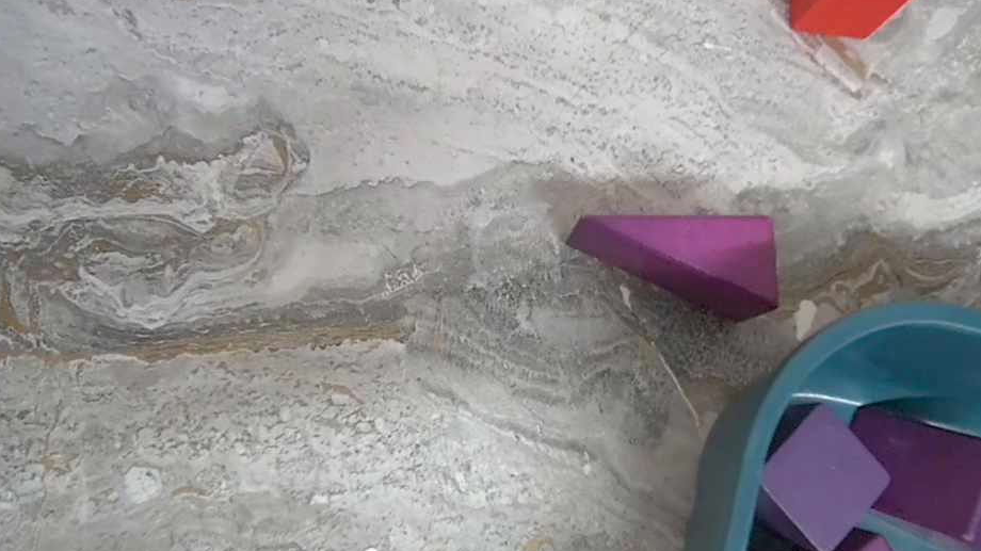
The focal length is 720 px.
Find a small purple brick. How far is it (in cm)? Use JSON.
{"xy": [820, 479], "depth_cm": 20.1}
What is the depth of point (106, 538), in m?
0.208
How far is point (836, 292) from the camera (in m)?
0.242
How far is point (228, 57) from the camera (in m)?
0.226
